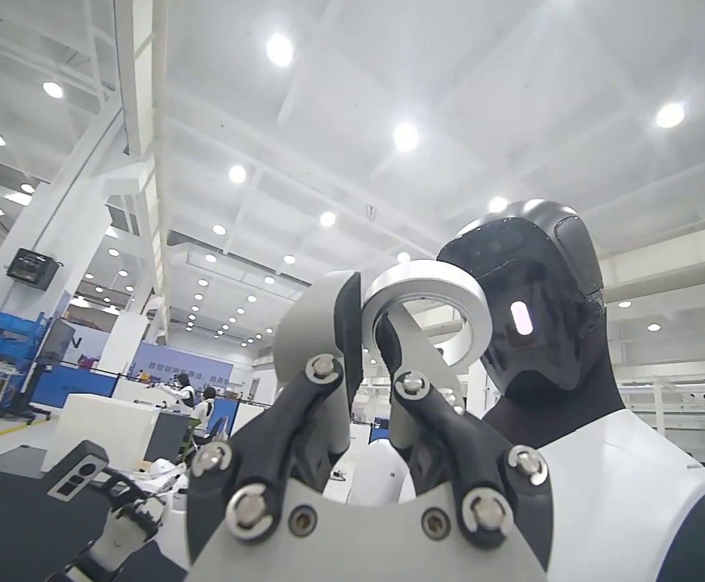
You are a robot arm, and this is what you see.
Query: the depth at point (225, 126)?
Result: 471.9 cm
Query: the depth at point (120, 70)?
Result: 389.3 cm
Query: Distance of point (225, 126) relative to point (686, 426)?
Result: 873.3 cm
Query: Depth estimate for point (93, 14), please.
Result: 355.9 cm
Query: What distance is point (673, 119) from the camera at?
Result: 284.1 cm
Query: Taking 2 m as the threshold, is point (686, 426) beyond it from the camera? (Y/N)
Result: Y
